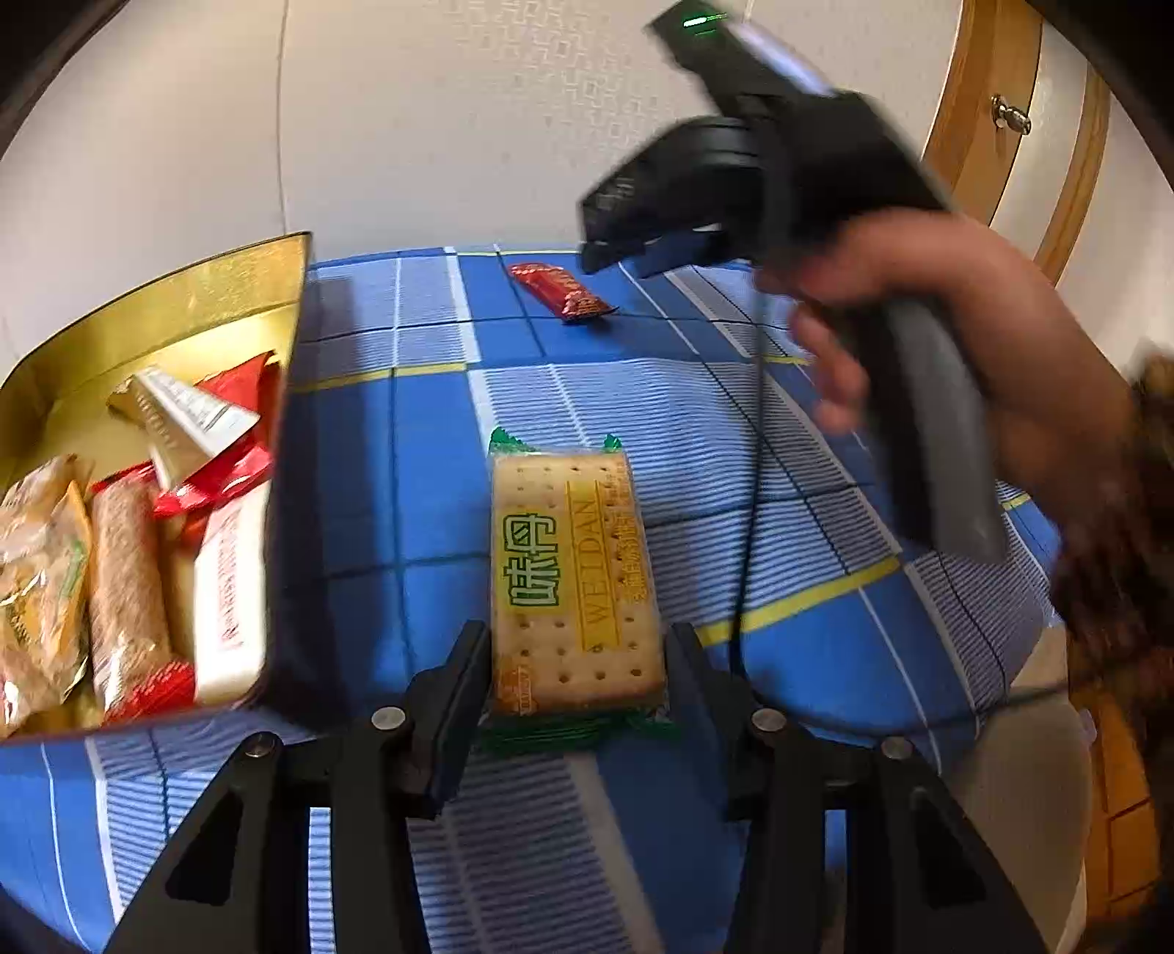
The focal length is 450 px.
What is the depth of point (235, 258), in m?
0.186
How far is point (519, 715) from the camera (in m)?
0.102
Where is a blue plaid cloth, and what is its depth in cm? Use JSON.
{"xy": [412, 441], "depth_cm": 17.6}
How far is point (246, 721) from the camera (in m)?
0.098
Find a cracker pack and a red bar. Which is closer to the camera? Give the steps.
Cracker pack: pixel (571, 580), depth ≈ 12.3 cm
Red bar: pixel (563, 292), depth ≈ 25.0 cm
Comparison: 12.3 < 25.0
Answer: cracker pack
